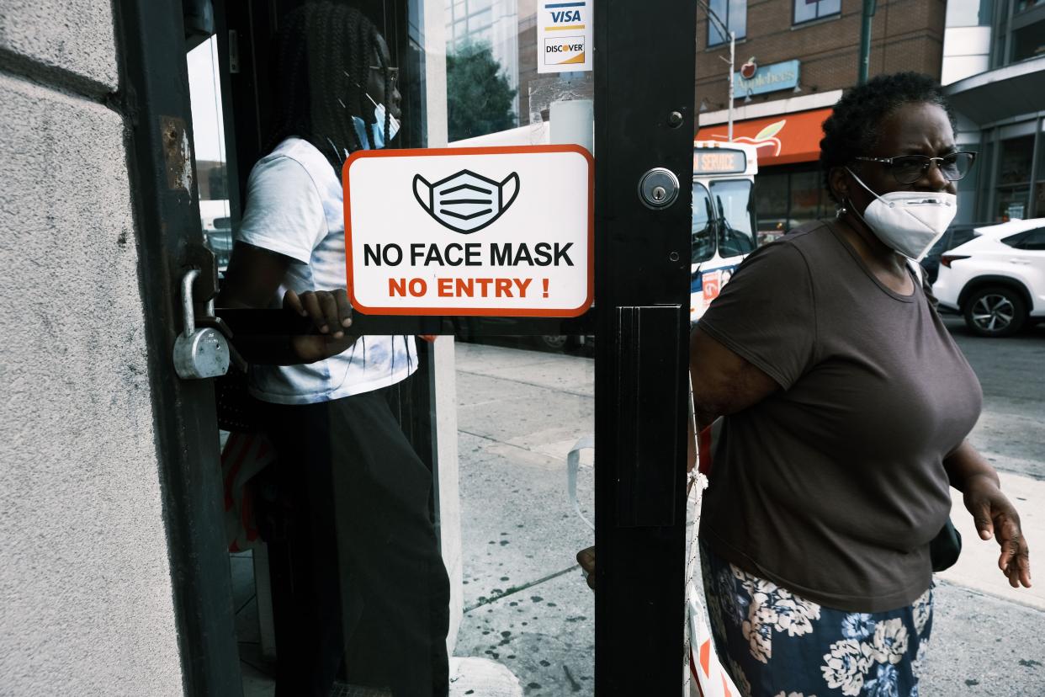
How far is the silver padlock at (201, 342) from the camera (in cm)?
107.5
